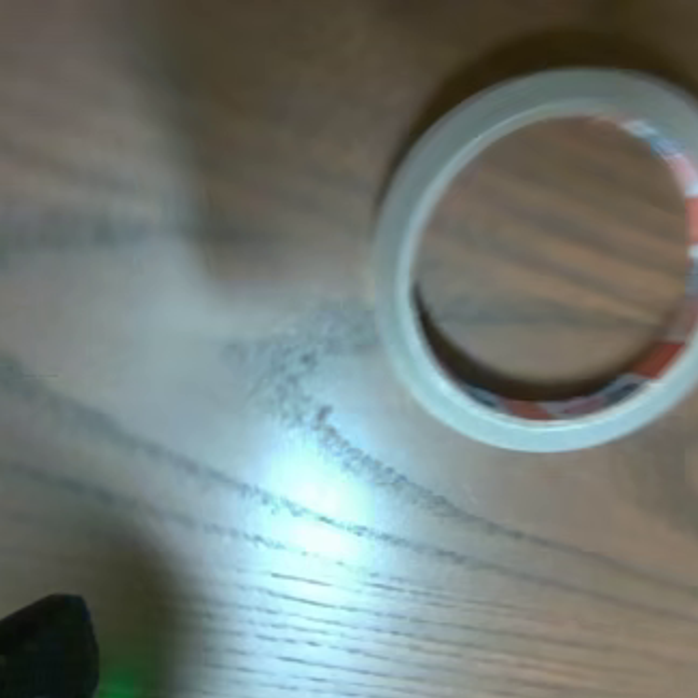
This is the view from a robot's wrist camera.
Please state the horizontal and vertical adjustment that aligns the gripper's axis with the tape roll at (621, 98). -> Go 4.7 centimeters to the right and 6.2 centimeters up.
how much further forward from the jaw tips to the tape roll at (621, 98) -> Close to 9.9 centimeters.
